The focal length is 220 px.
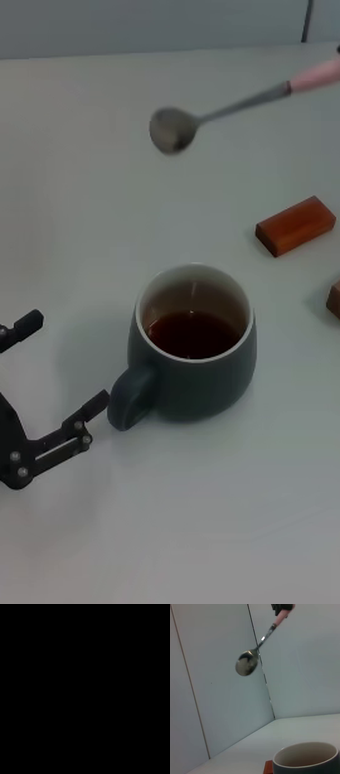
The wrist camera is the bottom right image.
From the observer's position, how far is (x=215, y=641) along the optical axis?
2.339 ft

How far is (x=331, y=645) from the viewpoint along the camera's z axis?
75.4 cm

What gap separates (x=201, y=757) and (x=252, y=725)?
255 mm

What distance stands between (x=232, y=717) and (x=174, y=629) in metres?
0.326

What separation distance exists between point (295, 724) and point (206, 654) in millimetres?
390

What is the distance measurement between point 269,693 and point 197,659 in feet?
1.296

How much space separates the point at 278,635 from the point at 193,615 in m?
0.350

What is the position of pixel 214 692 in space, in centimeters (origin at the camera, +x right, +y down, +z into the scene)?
(-12.8, 1.3, 67.2)

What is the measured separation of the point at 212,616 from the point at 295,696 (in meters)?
0.431

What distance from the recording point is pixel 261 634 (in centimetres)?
90.7

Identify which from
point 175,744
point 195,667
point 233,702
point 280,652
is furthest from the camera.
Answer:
point 280,652

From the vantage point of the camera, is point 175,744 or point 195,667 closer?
point 175,744

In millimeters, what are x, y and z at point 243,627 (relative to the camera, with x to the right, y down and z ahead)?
(-47, -246, 859)

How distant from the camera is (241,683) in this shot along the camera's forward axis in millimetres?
792

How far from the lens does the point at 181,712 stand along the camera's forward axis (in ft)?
1.854

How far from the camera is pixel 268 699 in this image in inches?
36.37

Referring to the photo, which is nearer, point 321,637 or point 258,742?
point 258,742

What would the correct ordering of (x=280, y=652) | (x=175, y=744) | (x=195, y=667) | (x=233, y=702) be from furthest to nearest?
1. (x=280, y=652)
2. (x=233, y=702)
3. (x=195, y=667)
4. (x=175, y=744)

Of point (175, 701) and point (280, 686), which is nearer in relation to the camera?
point (175, 701)

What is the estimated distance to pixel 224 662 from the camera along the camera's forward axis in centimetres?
73.3

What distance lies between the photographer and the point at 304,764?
0.270 meters

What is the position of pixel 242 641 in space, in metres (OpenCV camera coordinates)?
(-0.050, -0.186, 0.837)

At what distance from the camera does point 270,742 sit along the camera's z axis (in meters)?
0.635
